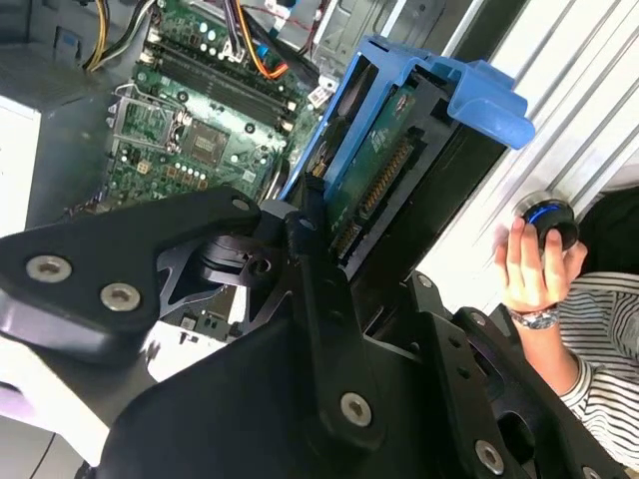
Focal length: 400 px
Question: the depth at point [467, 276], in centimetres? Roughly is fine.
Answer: 55

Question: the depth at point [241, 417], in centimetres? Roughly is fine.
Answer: 6

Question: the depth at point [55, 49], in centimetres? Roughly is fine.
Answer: 39

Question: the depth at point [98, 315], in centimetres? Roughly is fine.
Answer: 6

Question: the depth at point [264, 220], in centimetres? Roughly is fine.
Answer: 11

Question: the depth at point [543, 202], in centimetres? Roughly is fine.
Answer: 47

